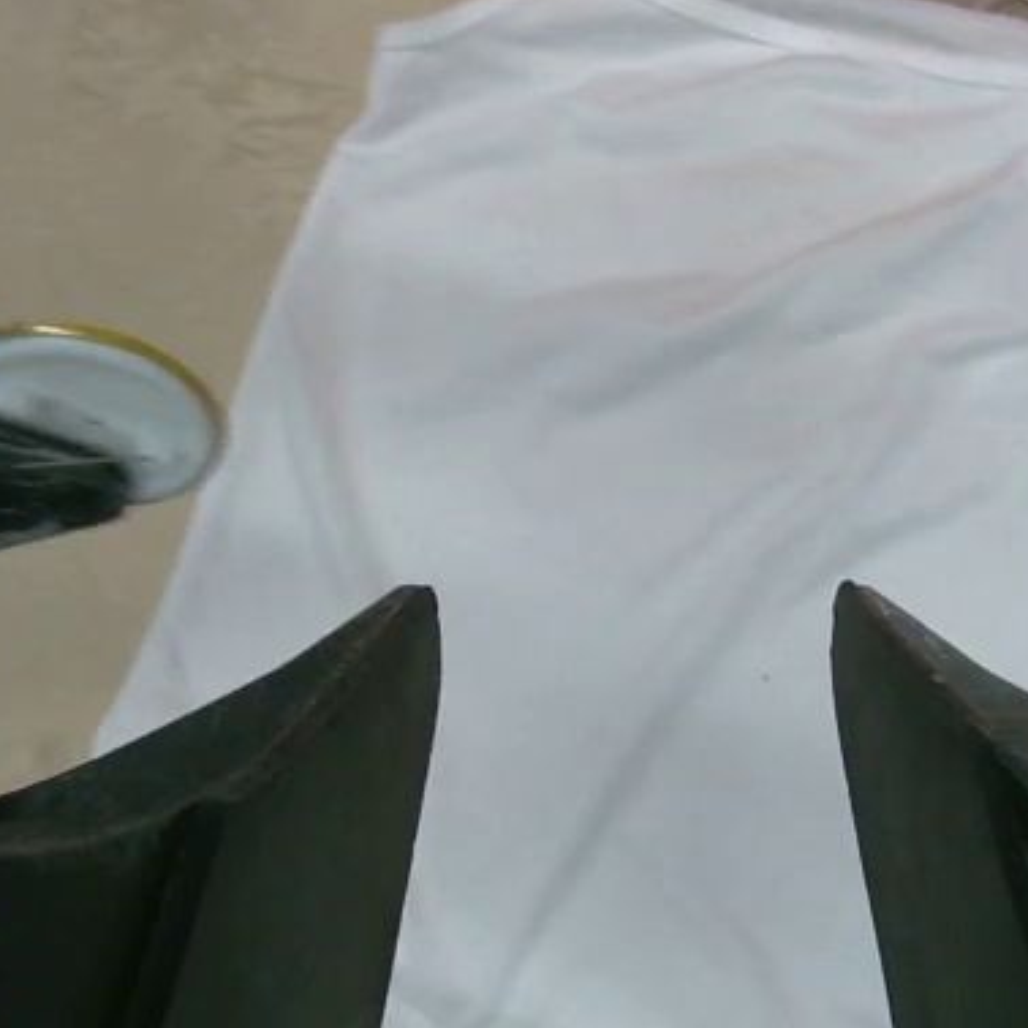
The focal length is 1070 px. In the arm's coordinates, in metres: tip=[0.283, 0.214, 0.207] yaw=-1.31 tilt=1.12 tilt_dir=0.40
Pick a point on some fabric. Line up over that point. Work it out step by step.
Fabric: pixel (719, 289)
Spot straight below the gripper: (802, 671)
Gap right in the picture ≈ -0.023 m
Gap up in the picture ≈ 0.124 m
Picture right, in the arm's axes = (cos(yaw), sin(yaw)) = (cos(-1.31), sin(-1.31)) = (0.258, -0.966)
Picture up, in the arm's axes = (-sin(yaw), cos(yaw)) = (0.966, 0.258)
Move = gap right · picture right + gap up · picture up = -0.023 · (0.258, -0.966) + 0.124 · (0.966, 0.258) = (0.114, 0.054) m
Target = tip + move = (0.283, 0.214) + (0.114, 0.054) = (0.397, 0.268) m
Distance to move = √(0.114² + 0.054²) = 0.126 m
Lined up before the move (within 0.02 m)? 0.126 ≥ 0.02, so no
